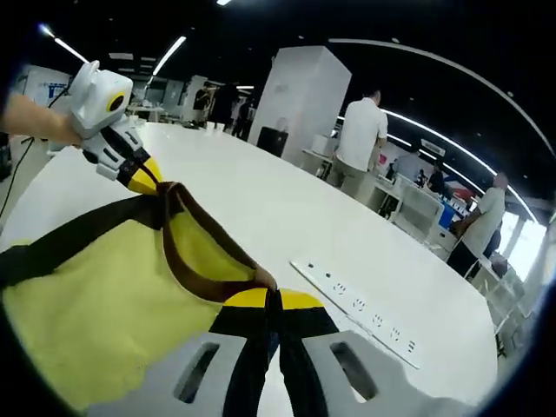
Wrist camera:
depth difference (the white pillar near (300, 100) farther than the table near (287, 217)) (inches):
76.0
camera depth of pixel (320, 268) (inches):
11.3
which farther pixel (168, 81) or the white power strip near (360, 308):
pixel (168, 81)
